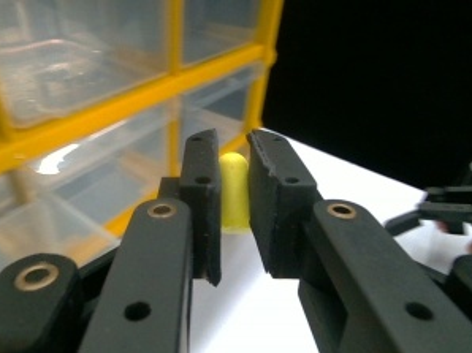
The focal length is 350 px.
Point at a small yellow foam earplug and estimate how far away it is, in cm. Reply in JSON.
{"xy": [233, 162], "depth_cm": 10.8}
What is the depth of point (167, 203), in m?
0.083
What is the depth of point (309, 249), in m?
0.080
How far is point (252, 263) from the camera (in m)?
0.393
